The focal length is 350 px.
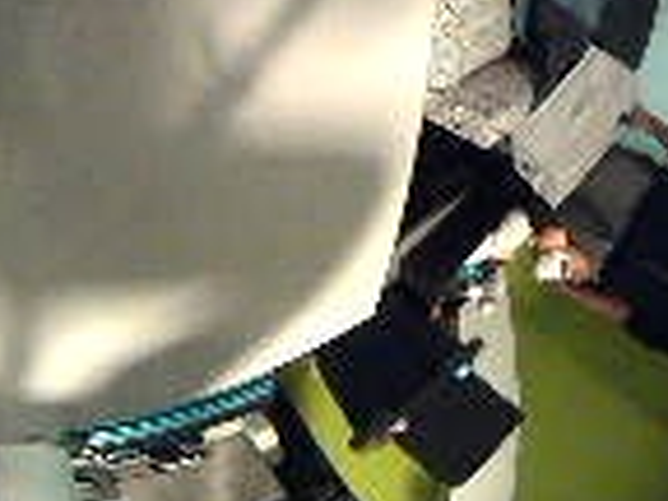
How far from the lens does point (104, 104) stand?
0.090 m

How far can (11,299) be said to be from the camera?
12.5cm

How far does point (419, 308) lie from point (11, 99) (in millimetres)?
1062

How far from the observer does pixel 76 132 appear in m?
0.091

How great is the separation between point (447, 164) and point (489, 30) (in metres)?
1.070

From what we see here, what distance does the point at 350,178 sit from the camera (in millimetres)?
193

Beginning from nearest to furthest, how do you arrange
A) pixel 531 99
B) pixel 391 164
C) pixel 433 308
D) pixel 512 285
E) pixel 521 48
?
pixel 391 164, pixel 531 99, pixel 521 48, pixel 433 308, pixel 512 285

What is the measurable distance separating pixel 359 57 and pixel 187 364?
218 millimetres

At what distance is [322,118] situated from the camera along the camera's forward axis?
0.151 meters

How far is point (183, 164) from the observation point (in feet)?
0.410

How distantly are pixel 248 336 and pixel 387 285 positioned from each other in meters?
0.883

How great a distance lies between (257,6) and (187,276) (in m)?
0.132

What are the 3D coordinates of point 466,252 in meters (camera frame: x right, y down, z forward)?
(0.352, 0.026, 0.986)

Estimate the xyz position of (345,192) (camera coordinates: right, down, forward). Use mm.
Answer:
(7, -31, 199)

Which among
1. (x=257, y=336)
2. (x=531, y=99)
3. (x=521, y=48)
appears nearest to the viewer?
(x=257, y=336)

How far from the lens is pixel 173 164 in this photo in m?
0.123

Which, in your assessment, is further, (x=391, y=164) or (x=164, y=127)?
(x=391, y=164)

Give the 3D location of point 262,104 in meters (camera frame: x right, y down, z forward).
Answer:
(-0.027, -0.055, 0.126)

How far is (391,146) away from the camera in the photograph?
0.649ft

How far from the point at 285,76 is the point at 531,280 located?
7.014 ft

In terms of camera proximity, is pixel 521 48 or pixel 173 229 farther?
pixel 521 48

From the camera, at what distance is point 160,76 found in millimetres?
94

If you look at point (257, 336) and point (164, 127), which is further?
point (257, 336)
